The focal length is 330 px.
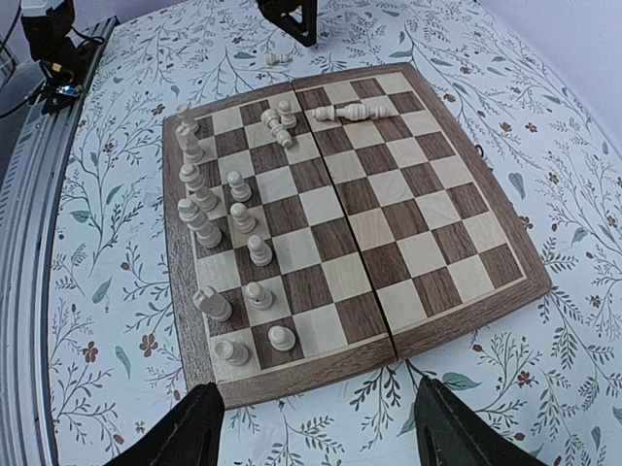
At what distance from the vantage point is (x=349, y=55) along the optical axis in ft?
1.266

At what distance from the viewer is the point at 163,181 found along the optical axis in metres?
0.282

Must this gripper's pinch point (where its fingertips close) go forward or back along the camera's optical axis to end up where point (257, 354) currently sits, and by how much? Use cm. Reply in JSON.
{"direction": "forward", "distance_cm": 11.5}

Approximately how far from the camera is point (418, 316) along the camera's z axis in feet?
0.700

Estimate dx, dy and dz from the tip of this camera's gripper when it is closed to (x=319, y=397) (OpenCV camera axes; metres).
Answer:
(0.003, 0.067, 0.123)

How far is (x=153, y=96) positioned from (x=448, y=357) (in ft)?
1.443

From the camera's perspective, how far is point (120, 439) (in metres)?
0.200

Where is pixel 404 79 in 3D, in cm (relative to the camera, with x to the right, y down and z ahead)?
(10.0, -16.5, 32.5)

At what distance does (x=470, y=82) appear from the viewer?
35.9 centimetres

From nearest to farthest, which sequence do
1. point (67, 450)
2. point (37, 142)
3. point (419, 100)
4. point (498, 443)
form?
point (498, 443) → point (67, 450) → point (419, 100) → point (37, 142)

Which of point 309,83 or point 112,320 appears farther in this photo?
point 309,83

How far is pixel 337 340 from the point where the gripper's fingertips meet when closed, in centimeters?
11.9

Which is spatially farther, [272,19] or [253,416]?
[272,19]

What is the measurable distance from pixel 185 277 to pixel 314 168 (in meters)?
0.136

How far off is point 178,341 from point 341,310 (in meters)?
0.118

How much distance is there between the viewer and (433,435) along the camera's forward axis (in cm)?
7.8

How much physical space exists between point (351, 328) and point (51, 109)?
1.750 ft

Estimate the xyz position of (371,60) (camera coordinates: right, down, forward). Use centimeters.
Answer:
(7.6, -21.7, 38.1)

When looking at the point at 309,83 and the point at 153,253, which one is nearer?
the point at 153,253

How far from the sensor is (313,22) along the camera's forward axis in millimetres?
344

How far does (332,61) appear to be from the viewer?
381mm

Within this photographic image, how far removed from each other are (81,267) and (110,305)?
0.059m

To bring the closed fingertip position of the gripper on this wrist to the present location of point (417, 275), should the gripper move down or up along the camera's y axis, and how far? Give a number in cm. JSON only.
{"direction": "up", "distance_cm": 2.1}

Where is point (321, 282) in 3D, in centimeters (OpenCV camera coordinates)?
(0.6, 3.6, 22.8)

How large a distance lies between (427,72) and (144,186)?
0.357m

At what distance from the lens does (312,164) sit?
274 millimetres

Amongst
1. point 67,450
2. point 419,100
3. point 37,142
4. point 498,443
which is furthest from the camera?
point 37,142
